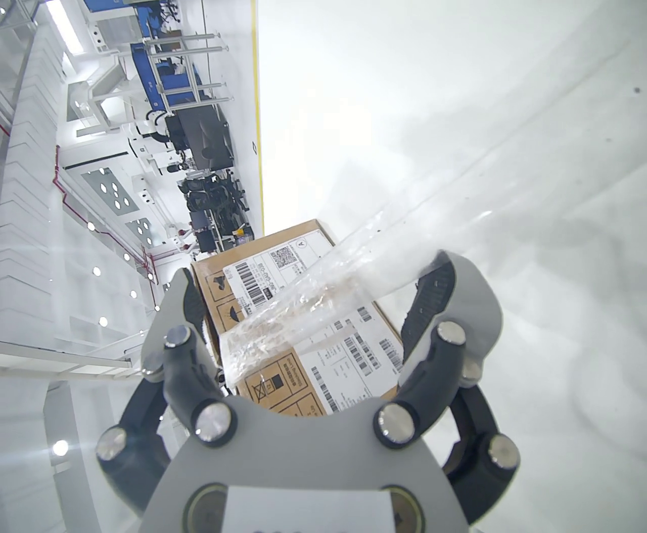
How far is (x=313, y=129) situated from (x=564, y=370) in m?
0.26

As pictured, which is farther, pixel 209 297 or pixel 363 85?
pixel 209 297

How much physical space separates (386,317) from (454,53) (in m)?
0.21

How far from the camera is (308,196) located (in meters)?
0.32

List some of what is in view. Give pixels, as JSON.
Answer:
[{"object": "loose strip", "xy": [355, 273]}]

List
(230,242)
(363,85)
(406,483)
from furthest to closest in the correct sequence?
(230,242), (363,85), (406,483)

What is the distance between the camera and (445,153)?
13.2 cm

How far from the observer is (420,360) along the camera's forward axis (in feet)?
0.23

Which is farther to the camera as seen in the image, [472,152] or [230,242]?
[230,242]

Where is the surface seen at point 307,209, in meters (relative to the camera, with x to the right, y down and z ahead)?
(-0.010, -0.065, 0.335)

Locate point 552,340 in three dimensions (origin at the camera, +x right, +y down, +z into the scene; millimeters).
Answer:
(125, 44, 116)

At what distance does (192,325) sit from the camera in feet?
0.29

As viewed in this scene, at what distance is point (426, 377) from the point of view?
6.4cm

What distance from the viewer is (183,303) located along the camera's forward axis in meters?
0.10

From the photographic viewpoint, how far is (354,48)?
15.6cm

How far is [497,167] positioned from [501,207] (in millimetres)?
20

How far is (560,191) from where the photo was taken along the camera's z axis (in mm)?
92

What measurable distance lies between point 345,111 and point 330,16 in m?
0.06
